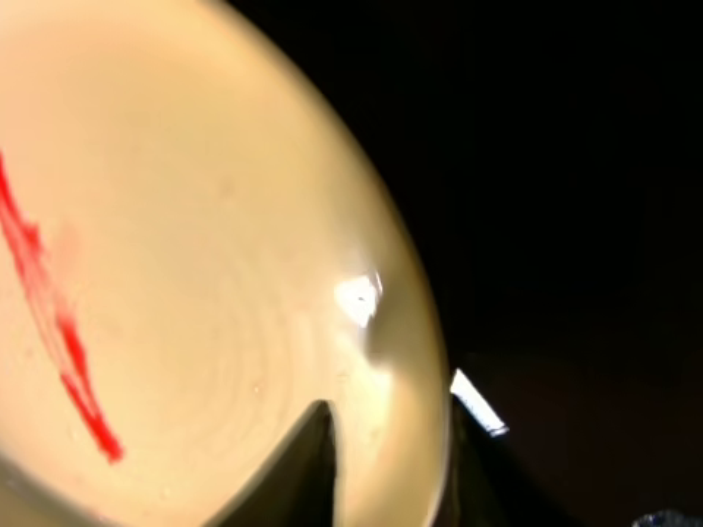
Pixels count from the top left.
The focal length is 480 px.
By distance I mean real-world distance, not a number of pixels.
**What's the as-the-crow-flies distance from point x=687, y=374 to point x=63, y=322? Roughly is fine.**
~16 centimetres

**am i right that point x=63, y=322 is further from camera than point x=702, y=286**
yes

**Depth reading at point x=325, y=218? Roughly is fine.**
~11 centimetres

